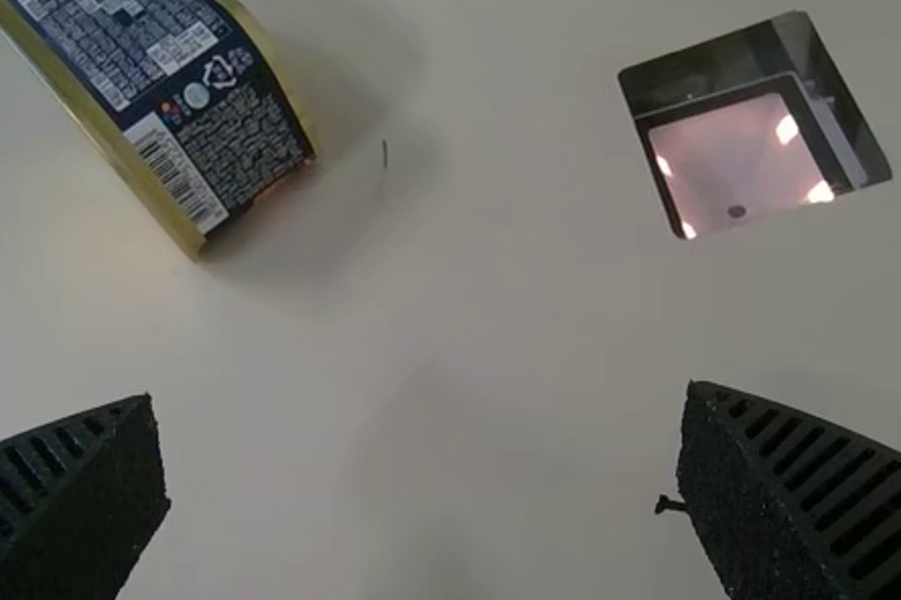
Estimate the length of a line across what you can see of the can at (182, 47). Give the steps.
Real size: about 5.0 cm
Endpoints: (83, 129), (239, 2)
Size in the image = sqrt((239 - 83)^2 + (129 - 2)^2) = 201 px
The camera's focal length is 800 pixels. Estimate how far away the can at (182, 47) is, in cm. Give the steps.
Distance from the camera = focal length * real size / size in the image = 800 * 5.0 / 201 = 19.9 cm
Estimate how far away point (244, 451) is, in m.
0.204
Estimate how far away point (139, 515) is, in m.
0.114
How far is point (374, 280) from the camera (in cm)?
21.4
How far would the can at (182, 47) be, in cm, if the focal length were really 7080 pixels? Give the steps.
Distance from the camera = focal length * real size / size in the image = 7080 * 5.0 / 201 = 176.1 cm
